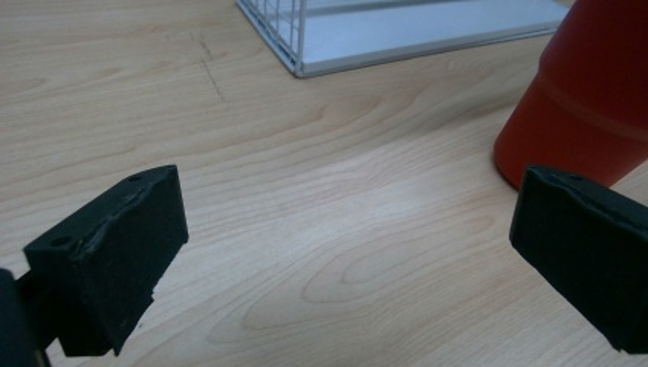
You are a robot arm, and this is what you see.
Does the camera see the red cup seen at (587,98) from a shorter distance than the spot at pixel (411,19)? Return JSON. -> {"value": true}
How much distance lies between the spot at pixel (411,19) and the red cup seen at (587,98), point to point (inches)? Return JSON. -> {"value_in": 8.8}
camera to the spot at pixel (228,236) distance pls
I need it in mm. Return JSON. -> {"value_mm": 180}
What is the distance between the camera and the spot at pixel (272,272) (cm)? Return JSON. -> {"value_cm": 17.1}
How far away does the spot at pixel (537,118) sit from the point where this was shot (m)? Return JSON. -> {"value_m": 0.196}
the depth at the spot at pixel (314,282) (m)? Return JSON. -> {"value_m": 0.170}
